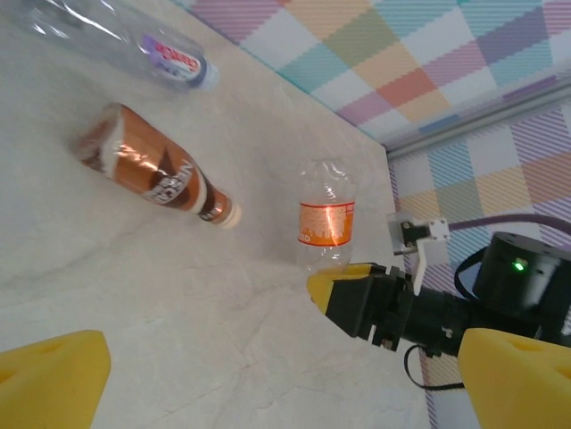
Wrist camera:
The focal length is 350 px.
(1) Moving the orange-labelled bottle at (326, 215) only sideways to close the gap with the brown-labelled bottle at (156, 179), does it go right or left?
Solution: left
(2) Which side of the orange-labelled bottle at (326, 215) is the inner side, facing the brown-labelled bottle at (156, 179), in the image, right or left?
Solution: left
